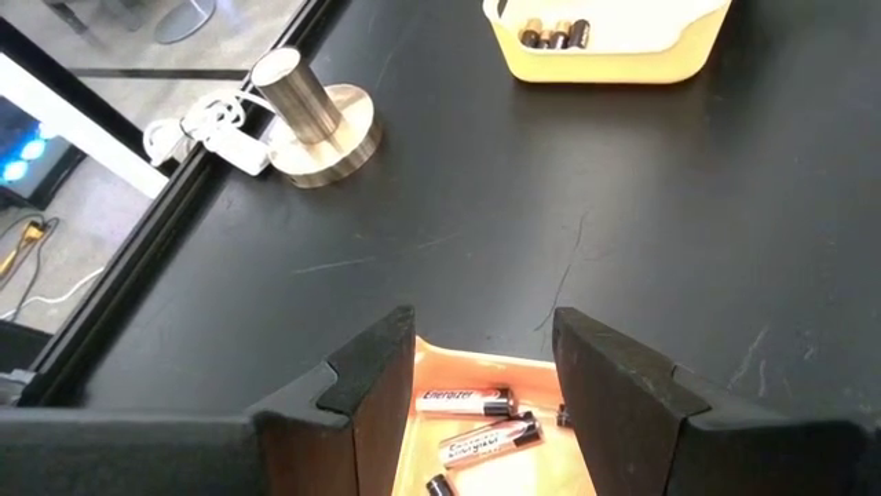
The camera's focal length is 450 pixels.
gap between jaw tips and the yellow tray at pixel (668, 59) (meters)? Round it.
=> My estimate: 0.31 m.
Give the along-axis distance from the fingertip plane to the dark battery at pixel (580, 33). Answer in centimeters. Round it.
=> Something like 33 cm.
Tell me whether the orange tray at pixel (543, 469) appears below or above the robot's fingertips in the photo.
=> The orange tray at pixel (543, 469) appears below the robot's fingertips in the photo.
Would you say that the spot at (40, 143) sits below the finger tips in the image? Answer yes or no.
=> No.
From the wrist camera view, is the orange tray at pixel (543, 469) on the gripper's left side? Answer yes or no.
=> No.
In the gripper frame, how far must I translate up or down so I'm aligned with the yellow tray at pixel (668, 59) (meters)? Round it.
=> For the arm to point straight at the yellow tray at pixel (668, 59), its up/down shift in gripper coordinates is 0.08 m up.
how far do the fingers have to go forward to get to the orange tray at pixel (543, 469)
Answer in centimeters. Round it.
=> 8 cm in the pointing direction.
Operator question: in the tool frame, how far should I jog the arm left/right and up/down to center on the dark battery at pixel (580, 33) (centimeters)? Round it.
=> The gripper should go 10 cm right and 10 cm up.
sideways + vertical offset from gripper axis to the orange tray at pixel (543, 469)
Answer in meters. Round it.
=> The alignment correction needed for the orange tray at pixel (543, 469) in the tool frame is 0.04 m right and 0.13 m down.
